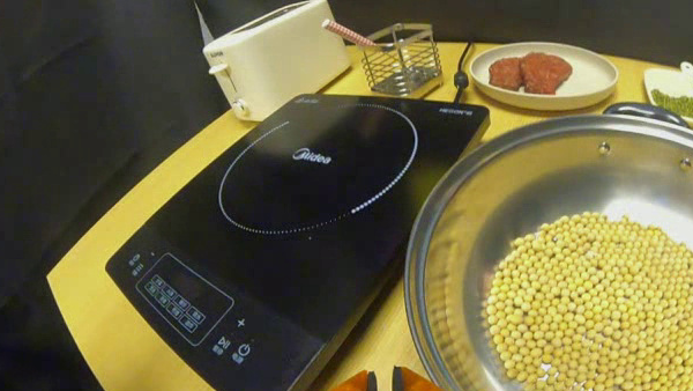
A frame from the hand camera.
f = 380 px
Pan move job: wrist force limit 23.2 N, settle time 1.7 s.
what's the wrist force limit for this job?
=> The wrist force limit is 23.2 N.
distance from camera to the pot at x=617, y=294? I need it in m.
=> About 0.181 metres.
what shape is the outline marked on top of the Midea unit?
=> It's a circle.
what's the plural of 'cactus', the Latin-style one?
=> cacti
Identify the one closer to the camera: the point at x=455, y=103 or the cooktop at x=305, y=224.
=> The cooktop at x=305, y=224.
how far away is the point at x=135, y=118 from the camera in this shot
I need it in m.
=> About 0.985 metres.
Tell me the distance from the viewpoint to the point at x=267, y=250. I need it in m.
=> About 0.249 metres.
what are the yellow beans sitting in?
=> They're in the big silver metal pan.
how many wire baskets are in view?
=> Just one.
